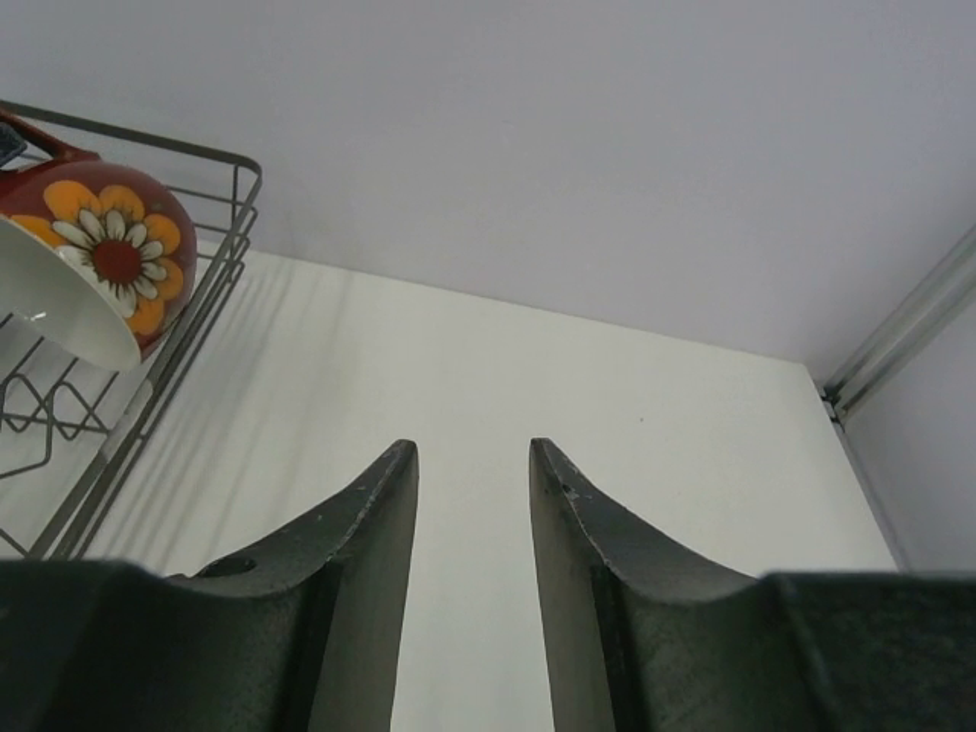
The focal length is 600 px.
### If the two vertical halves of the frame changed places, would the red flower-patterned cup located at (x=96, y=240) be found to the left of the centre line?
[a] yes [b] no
[b] no

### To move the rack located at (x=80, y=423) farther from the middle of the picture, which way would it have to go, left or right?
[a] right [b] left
[b] left

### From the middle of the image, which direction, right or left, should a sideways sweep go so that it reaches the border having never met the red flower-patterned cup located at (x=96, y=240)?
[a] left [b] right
[b] right

